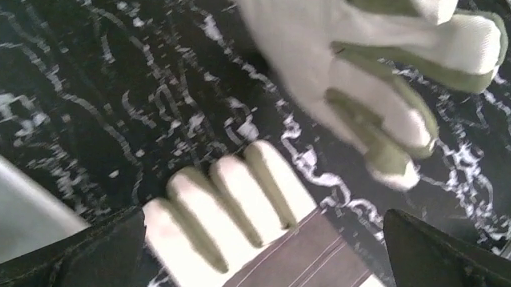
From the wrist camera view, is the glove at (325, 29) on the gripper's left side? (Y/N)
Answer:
N
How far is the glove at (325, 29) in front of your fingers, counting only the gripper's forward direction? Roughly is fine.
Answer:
4 inches
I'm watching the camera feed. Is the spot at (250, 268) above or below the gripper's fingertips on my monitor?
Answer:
below
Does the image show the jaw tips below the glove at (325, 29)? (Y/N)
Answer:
Y
